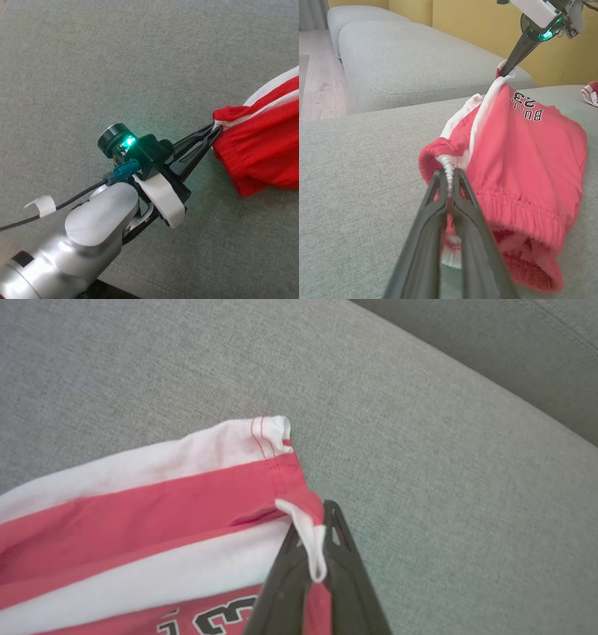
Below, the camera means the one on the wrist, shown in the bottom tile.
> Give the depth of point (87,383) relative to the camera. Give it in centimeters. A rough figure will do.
From the viewpoint of this photo, point (87,383) is 15 centimeters away.
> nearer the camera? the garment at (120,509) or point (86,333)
Looking at the garment at (120,509) and point (86,333), the camera sits closer to the garment at (120,509).
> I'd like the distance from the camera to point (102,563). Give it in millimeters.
The range from the camera to point (102,563) is 122 millimeters.
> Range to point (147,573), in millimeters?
The z-distance from the camera to point (147,573) is 117 millimeters.
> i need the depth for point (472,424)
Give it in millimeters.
Along the camera's viewing axis, point (472,424) is 174 millimeters out.
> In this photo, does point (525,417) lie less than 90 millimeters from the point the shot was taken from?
No
